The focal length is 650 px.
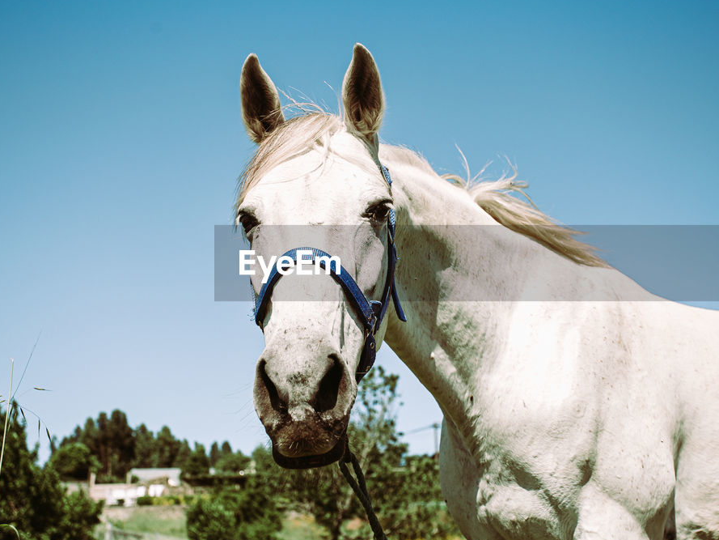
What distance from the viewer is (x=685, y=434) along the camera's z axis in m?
2.80

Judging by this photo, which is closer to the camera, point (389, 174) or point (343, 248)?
point (343, 248)

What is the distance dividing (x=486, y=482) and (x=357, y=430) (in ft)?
59.8

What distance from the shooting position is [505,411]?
2.69m

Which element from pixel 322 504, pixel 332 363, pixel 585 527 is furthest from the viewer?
pixel 322 504

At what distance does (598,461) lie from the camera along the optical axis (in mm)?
2580

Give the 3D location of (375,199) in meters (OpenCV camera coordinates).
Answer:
(0.06, -0.26, 2.41)

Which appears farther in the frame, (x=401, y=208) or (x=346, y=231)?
(x=401, y=208)

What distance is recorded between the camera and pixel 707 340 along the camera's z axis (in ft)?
10.0

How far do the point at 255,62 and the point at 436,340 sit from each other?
4.88 feet

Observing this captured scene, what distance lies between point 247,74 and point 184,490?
68.1 metres

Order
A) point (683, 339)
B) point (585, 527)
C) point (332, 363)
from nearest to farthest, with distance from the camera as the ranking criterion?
point (332, 363), point (585, 527), point (683, 339)

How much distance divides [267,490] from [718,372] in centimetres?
2201

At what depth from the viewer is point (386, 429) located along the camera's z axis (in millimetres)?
20549

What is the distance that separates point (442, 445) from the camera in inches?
132

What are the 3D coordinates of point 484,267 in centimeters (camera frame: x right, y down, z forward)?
(59, -1, 305)

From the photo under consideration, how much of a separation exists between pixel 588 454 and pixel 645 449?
0.26m

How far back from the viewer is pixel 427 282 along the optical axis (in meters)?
2.90

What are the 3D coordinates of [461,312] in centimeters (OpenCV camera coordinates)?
(46, 19, 292)

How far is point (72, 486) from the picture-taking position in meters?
62.3

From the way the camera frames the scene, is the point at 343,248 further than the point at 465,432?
No

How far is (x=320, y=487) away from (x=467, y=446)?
18.6 meters

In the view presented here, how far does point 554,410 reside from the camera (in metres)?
2.60
